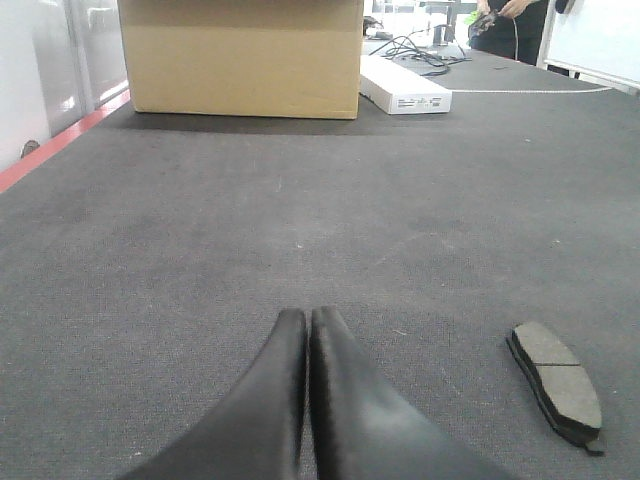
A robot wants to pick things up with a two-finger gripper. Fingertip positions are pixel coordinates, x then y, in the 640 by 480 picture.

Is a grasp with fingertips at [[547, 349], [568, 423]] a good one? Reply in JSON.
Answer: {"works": false, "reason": "too_narrow"}

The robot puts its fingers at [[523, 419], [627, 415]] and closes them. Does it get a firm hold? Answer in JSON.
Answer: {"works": true}

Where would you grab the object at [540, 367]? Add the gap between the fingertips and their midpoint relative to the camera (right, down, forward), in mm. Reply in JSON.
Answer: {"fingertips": [[513, 377], [597, 380]], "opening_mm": 57, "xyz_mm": [171, 109, 340]}

